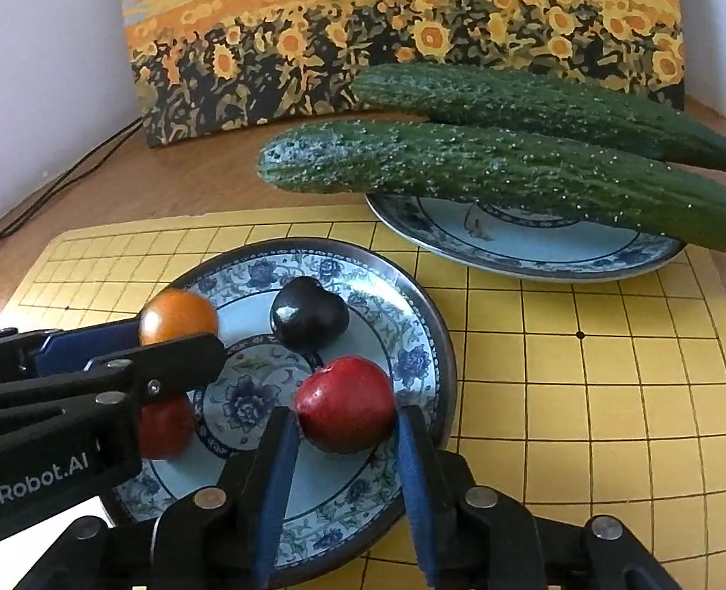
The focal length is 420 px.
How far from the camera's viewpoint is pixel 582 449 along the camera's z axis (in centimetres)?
12.4

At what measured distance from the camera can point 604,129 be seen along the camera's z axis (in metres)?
0.188

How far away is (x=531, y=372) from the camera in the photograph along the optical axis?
0.485ft

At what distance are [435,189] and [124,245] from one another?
20.9cm

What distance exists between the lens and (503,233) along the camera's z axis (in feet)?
0.606

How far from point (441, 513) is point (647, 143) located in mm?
212

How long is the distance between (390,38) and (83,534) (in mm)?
340

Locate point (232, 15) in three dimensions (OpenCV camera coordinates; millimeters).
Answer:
(-108, -237, 286)

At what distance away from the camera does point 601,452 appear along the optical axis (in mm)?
122

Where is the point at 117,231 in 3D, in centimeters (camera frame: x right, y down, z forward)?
(-17.9, -4.8, 26.8)

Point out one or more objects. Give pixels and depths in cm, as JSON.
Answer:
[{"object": "yellow grid mat", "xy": [586, 398], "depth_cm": 13.6}, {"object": "plate", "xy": [420, 329], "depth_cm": 15.5}, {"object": "small red apple", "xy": [346, 412], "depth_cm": 11.5}, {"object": "sunflower painting", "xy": [396, 1], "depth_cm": 26.6}, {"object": "dark plum-like fruit", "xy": [309, 312], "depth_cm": 15.0}]

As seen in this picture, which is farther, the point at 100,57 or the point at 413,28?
the point at 100,57

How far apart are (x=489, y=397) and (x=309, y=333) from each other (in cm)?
7.0

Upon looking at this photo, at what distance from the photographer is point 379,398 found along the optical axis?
119mm

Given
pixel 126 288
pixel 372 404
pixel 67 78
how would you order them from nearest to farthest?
pixel 372 404 → pixel 126 288 → pixel 67 78

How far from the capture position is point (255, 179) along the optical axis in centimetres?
27.7

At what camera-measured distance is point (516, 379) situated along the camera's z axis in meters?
0.147

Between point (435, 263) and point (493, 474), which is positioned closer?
point (493, 474)
